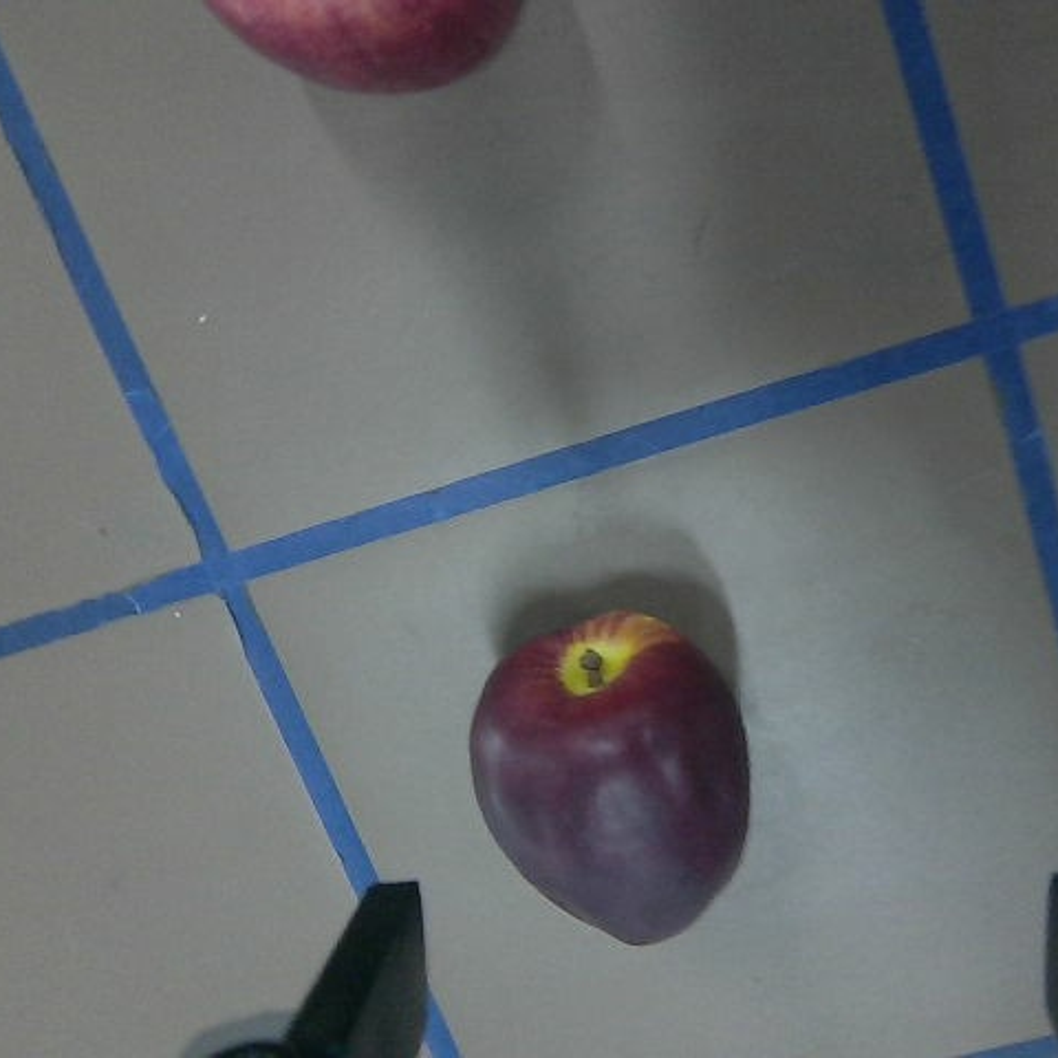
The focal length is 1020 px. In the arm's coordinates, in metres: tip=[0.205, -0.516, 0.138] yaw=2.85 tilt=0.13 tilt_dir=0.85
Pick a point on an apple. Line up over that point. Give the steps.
Apple: at (613, 779)
Going straight down, the gripper lands at: (720, 617)
Error right in the image ≈ -0.026 m
Error up in the image ≈ -0.024 m
Image right, in the arm's axes = (cos(yaw), sin(yaw)) = (cos(2.85), sin(2.85)) = (-0.958, 0.287)
Image up, in the arm's axes = (-sin(yaw), cos(yaw)) = (-0.287, -0.958)
Move = error right · image right + error up · image up = -0.026 · (-0.958, 0.287) + (-0.024) · (-0.287, -0.958) = (0.032, 0.016) m
Target = tip + move = (0.205, -0.516) + (0.032, 0.016) = (0.237, -0.500) m
Length of the move = √(0.032² + 0.016²) = 0.036 m
Lined up already (within 0.02 m)? 0.036 ≥ 0.02, so no
